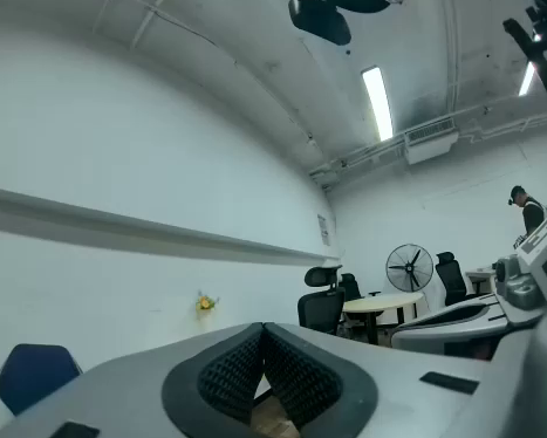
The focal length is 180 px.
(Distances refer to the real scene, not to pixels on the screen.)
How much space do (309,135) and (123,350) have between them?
9.787 feet

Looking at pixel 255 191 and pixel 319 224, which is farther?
pixel 319 224

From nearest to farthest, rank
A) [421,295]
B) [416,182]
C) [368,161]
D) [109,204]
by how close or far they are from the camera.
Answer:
[109,204] → [421,295] → [416,182] → [368,161]

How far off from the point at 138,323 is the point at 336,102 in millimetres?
3281

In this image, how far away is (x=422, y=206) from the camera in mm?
2859

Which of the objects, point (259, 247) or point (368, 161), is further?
point (368, 161)

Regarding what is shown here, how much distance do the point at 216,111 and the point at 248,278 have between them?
1.793 meters

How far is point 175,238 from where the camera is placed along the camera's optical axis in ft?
3.722

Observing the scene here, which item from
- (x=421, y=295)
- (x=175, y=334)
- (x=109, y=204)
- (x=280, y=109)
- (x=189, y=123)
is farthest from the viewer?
(x=280, y=109)

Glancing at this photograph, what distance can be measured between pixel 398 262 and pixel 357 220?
120.4cm

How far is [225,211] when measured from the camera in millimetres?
1403

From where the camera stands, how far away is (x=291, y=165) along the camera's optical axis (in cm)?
289.4

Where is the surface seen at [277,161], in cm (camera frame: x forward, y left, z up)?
(252.5, -5.5, 84.4)

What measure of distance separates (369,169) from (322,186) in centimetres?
112.2

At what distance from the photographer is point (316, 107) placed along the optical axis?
2376 millimetres

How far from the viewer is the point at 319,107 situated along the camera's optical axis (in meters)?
2.383

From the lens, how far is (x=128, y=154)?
0.872m

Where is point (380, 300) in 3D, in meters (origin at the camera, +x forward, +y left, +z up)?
(1.924, -1.368, -1.001)

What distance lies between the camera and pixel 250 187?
1.780 m

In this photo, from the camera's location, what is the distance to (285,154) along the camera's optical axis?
9.383 ft

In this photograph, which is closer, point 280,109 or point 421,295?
point 421,295

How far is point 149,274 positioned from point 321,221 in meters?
2.848

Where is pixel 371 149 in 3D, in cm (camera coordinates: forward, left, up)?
(315.0, -191.1, 137.6)
